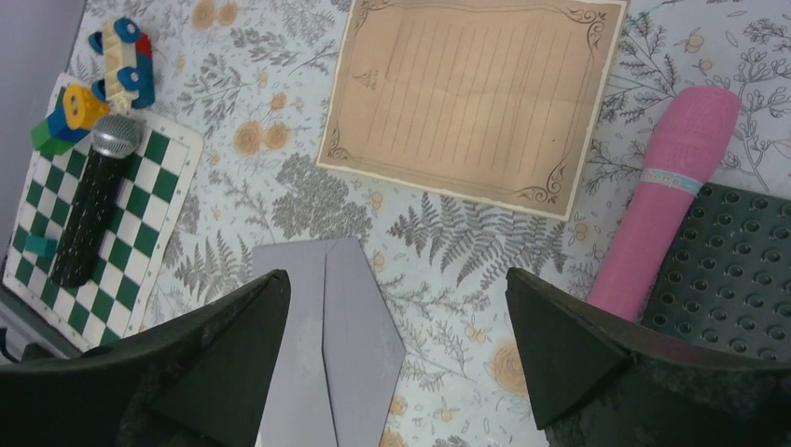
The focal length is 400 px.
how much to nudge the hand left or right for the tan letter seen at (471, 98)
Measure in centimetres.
7cm to the right.
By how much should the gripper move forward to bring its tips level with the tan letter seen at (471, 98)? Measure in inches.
9in.
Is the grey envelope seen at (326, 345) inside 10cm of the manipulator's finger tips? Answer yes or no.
No.
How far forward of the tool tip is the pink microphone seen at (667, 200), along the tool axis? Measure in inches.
4in.
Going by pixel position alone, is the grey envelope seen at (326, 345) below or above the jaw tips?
Below.
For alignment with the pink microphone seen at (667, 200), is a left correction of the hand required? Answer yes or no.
No.
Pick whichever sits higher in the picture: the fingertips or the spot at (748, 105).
The spot at (748, 105).
